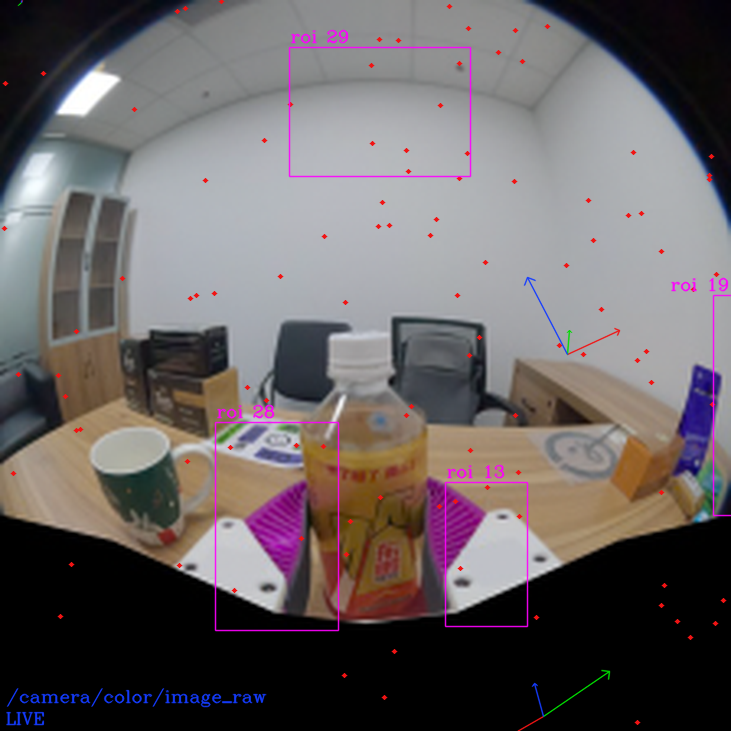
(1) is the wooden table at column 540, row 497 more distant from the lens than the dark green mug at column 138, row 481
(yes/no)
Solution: yes
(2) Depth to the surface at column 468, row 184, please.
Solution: approximately 1.31 m
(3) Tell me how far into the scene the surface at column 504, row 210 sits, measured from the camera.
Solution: approximately 1.32 m
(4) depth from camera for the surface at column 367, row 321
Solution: approximately 1.54 m
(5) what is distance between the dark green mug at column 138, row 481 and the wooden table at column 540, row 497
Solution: approximately 0.42 m
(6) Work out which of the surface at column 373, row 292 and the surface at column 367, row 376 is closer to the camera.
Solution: the surface at column 367, row 376
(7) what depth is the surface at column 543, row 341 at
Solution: approximately 1.44 m
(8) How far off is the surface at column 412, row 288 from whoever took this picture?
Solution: approximately 1.47 m
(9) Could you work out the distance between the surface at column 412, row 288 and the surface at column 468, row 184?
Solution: approximately 0.72 m
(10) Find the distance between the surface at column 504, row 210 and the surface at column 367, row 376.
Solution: approximately 1.69 m
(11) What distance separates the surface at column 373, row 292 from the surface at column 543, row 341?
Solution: approximately 1.03 m
